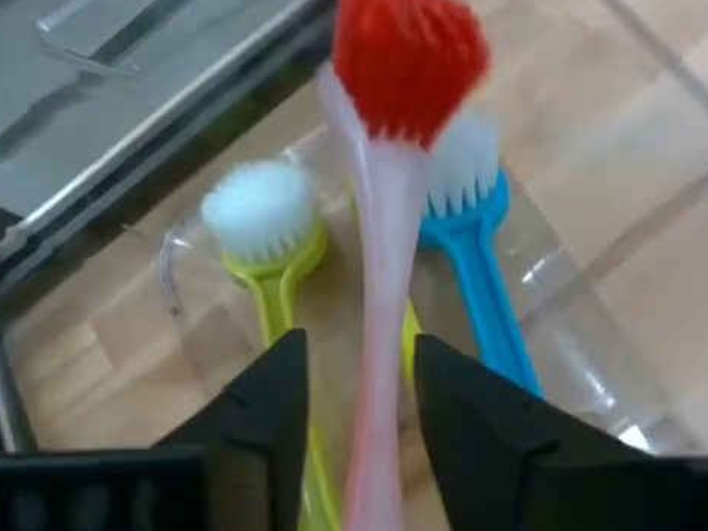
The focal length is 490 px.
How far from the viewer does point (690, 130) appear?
0.217m

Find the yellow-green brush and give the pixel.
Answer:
[272, 257]

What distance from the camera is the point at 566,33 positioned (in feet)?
0.779

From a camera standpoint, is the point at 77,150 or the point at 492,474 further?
the point at 77,150

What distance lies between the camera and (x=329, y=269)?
0.679 ft

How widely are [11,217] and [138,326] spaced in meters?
0.081

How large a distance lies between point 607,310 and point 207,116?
187 mm

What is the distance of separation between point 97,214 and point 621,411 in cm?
24.1

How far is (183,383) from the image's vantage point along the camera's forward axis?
0.212 metres

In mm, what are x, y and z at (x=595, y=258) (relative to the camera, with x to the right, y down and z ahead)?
(101, -3, 211)

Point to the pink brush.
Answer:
(381, 251)

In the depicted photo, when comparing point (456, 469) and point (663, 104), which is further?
point (663, 104)

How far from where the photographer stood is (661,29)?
9.06 inches

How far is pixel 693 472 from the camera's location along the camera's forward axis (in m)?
0.038

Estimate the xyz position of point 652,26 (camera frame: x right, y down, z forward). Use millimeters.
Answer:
(136, -109, 231)

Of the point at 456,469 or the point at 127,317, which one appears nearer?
the point at 456,469

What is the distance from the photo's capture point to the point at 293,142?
0.224m

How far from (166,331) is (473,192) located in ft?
0.482

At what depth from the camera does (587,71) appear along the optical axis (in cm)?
23.1
